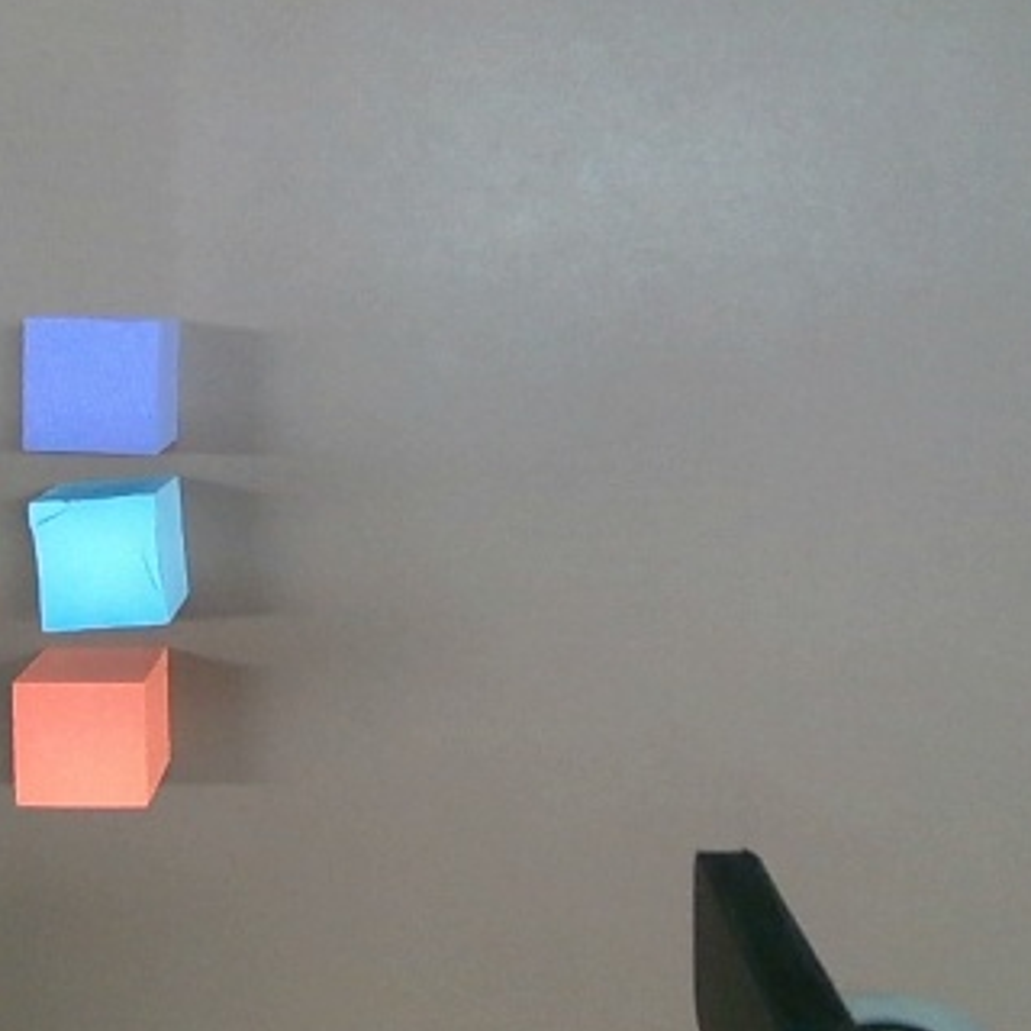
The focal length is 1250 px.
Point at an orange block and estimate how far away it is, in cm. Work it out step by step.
Location: (91, 700)
Edge pixels: (14, 726), (169, 726)
Span in the image = 169 − 14 = 155 px
Real span ≈ 7.2 cm
Depth = focal length × real span ÷ span in the image = 1250 × 7.2 ÷ 155 = 58.1 cm
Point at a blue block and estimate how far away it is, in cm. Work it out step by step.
Location: (104, 533)
Edge pixels: (103, 480), (115, 627)
Span in the image = √((115 − 103)² + (627 − 480)²) = 147 px
Real span ≈ 6.8 cm
Depth = focal length × real span ÷ span in the image = 1250 × 6.8 ÷ 147 = 57.8 cm
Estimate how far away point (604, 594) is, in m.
0.637
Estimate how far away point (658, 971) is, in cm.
66.0
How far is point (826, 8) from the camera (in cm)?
60.4
